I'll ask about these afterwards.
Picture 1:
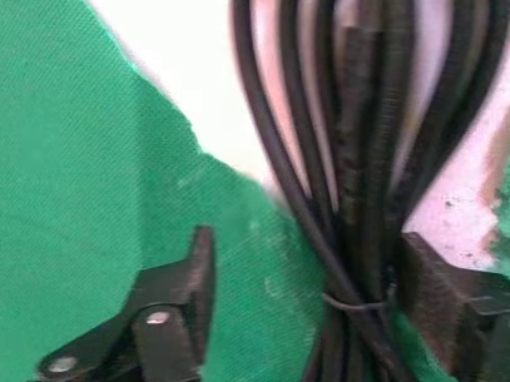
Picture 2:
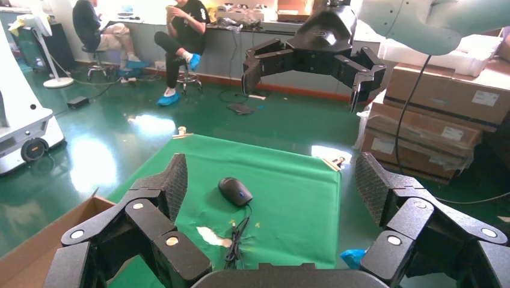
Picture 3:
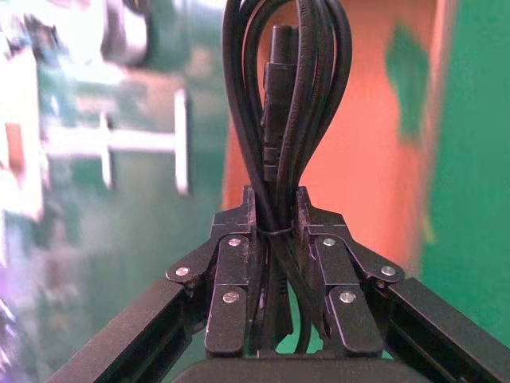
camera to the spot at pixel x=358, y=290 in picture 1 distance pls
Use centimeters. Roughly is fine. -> It's about 16 cm away.
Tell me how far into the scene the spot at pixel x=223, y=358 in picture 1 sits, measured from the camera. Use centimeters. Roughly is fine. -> The depth is 20 cm.
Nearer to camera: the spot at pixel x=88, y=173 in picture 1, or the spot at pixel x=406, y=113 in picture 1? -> It looks like the spot at pixel x=406, y=113 in picture 1 is nearer.
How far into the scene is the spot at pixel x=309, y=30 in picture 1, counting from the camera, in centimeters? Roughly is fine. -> The depth is 15 cm.
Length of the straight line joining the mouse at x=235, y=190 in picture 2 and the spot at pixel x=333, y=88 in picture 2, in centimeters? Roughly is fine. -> Around 266 cm.
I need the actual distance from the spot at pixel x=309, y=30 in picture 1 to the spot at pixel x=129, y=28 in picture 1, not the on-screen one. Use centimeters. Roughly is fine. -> The distance is about 6 cm.
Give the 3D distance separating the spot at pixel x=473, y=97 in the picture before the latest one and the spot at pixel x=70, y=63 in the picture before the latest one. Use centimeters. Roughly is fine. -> It comes to 474 cm.
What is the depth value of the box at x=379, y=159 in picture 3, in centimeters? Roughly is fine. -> Looks like 27 cm.
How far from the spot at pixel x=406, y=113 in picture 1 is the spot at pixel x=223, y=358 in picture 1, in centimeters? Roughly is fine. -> Straight line: 11 cm.
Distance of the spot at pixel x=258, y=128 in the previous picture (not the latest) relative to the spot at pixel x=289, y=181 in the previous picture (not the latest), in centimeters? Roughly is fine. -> 177 cm or so.
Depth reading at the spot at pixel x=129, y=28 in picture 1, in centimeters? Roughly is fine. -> 17 cm or so.
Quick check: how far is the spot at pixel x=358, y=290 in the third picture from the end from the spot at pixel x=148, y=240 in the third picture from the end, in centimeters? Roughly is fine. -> About 8 cm, straight-line.
